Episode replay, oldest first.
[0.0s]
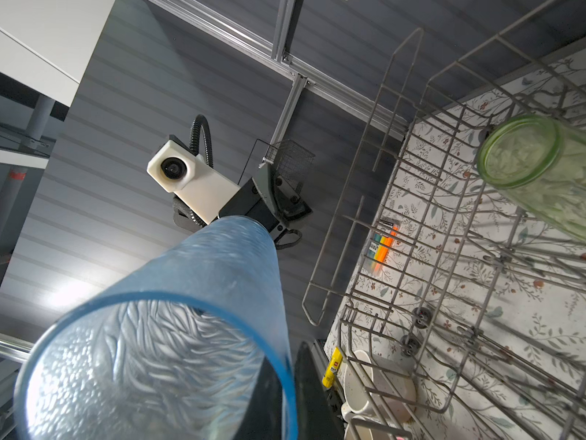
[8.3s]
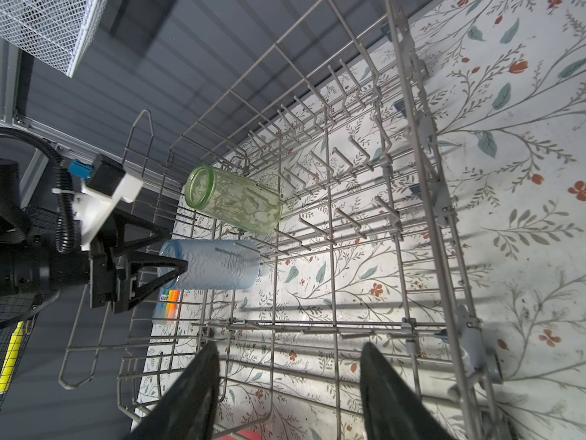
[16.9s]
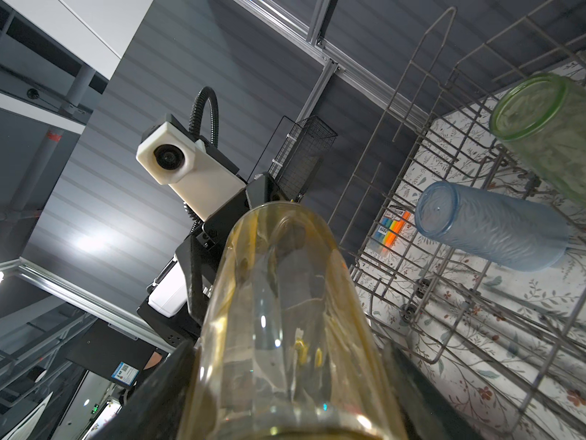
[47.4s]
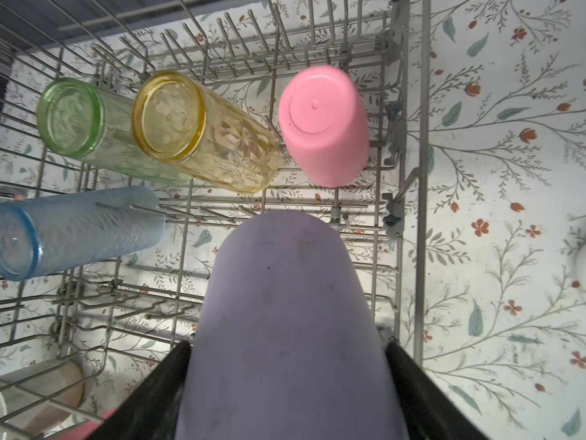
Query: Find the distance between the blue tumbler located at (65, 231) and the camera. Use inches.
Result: approx. 8.8 in
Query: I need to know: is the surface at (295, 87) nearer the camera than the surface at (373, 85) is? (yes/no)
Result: yes
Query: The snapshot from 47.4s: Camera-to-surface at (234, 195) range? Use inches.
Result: approx. 13.9 in
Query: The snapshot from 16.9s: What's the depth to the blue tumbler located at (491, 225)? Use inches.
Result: approx. 10.9 in
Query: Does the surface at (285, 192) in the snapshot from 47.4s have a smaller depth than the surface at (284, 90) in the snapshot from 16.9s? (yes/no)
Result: yes
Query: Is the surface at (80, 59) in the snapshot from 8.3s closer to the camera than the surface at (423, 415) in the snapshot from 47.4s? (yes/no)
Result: no
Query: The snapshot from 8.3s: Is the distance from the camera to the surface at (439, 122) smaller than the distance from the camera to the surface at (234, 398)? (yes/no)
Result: yes
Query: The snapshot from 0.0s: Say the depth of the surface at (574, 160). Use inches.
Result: approx. 7.4 in
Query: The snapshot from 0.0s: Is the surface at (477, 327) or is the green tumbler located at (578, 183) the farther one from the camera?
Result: the surface at (477, 327)
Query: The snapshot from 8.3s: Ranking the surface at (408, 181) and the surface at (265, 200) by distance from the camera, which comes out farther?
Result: the surface at (265, 200)
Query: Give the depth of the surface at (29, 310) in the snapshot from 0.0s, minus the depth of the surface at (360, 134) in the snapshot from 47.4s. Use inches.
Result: 19.3 in
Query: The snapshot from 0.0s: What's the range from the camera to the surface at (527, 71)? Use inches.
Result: approx. 17.7 in
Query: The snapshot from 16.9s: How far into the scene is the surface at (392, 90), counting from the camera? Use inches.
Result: approx. 31.9 in
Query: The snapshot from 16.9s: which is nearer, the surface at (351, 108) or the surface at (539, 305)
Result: the surface at (539, 305)
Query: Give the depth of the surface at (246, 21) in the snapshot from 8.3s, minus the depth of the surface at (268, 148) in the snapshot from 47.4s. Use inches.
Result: 6.9 in
